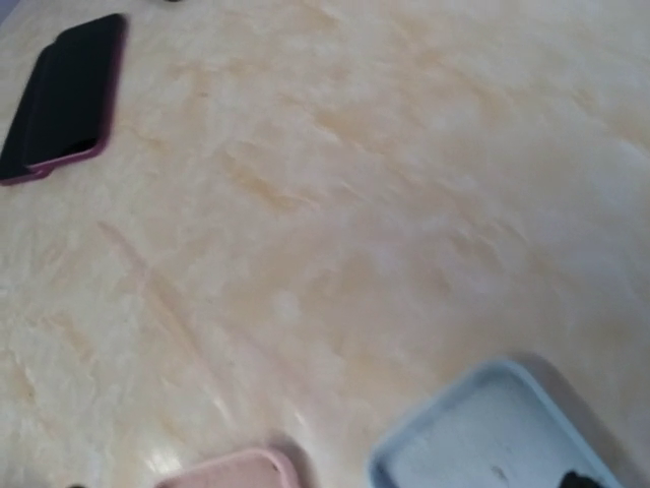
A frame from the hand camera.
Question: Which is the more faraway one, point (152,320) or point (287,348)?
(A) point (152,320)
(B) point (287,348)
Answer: A

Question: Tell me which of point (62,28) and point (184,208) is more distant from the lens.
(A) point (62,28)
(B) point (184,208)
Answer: A

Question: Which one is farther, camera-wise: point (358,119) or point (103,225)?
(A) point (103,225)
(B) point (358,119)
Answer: A

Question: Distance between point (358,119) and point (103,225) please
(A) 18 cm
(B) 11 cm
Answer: A

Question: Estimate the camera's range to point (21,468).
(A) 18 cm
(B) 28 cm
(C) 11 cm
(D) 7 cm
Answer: B

